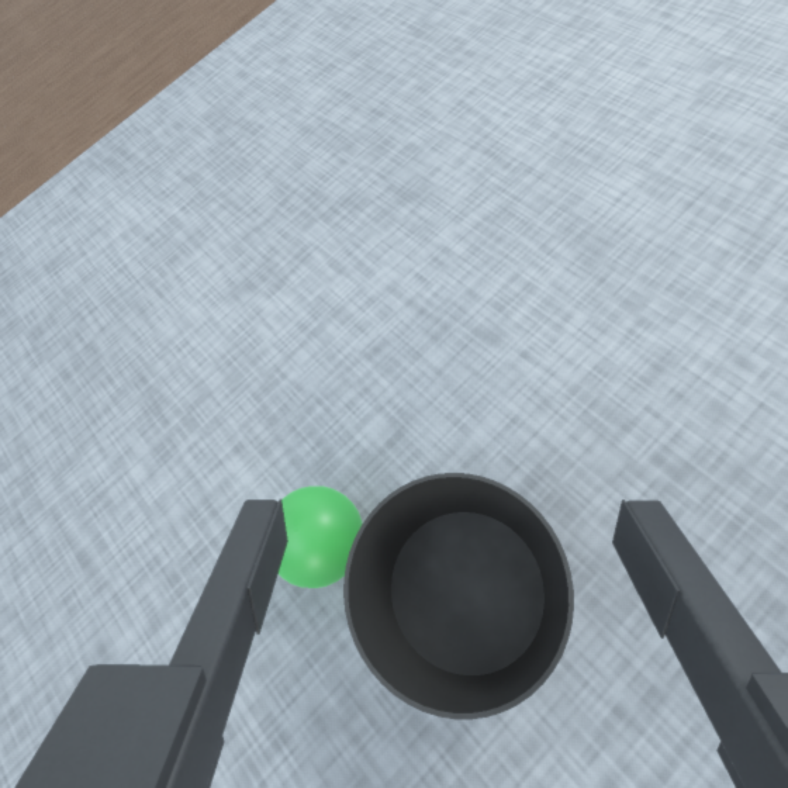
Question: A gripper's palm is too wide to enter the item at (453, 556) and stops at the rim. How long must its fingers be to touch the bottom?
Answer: Approximately 5.5 centimetres

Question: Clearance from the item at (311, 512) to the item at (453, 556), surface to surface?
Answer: Approximately 0.9 centimetres

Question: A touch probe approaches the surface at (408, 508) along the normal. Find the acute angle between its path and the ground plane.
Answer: Approximately 3°

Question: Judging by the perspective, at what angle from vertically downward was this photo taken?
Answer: Approximately 25°

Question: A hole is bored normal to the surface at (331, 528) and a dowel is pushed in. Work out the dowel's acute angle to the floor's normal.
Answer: Approximately 39°

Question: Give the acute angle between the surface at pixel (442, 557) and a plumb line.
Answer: Approximately 90°

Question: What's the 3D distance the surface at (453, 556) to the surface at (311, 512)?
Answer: Approximately 6.7 centimetres

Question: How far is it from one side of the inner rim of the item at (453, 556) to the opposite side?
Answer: Approximately 7.2 centimetres

